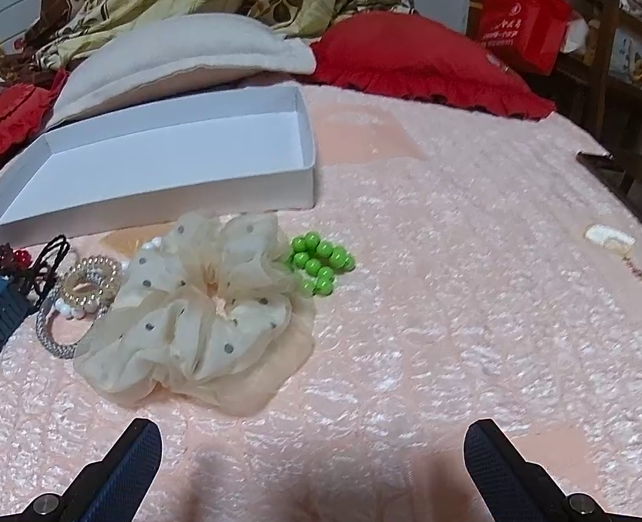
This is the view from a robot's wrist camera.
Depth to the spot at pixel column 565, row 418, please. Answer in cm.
About 15.3 centimetres.
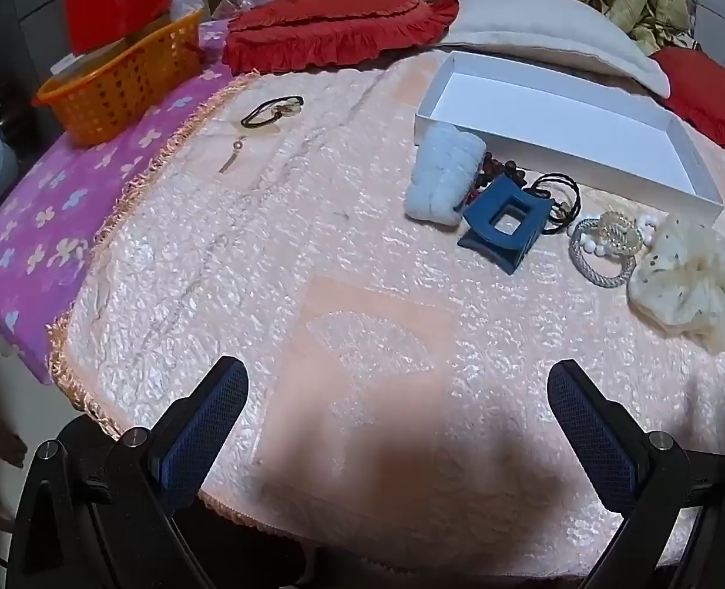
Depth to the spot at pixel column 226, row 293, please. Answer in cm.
About 24.2 centimetres.
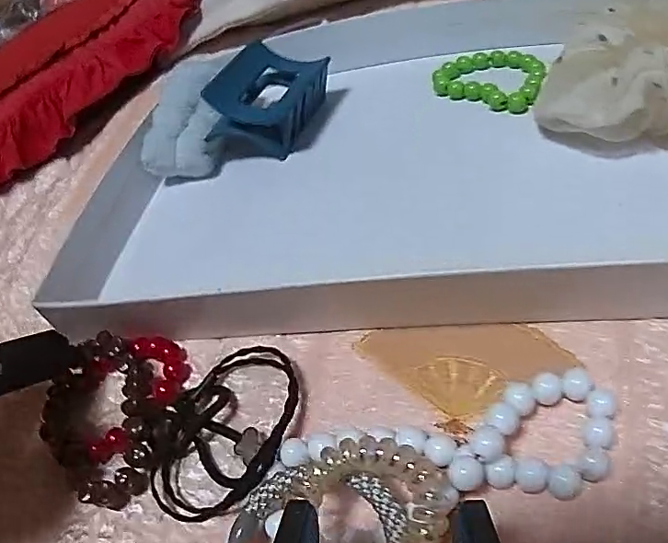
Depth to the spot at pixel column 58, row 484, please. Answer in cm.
About 19.7 centimetres.
